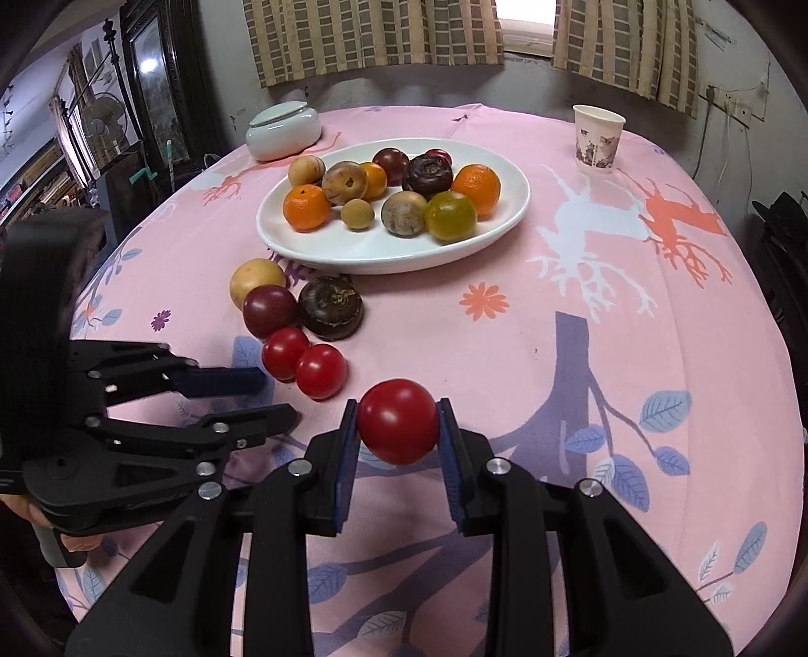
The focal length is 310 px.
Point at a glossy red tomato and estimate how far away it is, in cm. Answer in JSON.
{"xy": [399, 422], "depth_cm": 10.5}
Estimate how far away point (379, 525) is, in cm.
12.8
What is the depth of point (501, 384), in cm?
16.7
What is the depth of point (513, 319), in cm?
19.2
